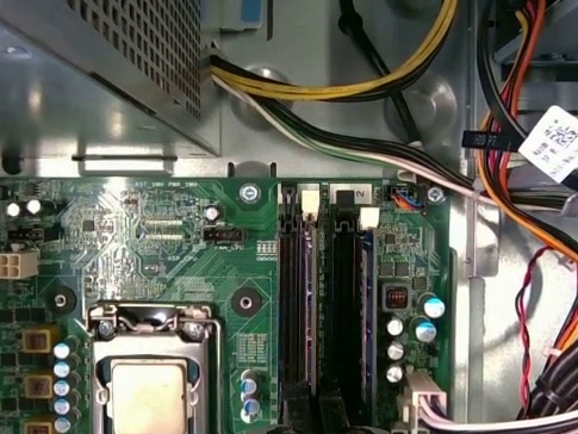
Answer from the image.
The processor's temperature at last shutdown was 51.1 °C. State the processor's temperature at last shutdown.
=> 51.1 °C
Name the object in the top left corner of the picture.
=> A silver power supply
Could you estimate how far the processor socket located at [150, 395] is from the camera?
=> 18.3 centimeters
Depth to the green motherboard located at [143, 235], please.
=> 18.7 centimeters
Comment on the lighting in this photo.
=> Bright, with glare on shiny surfaces
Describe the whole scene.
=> The inside of an open metal computer case is seen from above, with a green circuit board filling much of the lower left. A perforated metal box sits at the top left, and bundles of coloured cables run across the top and down the right side.
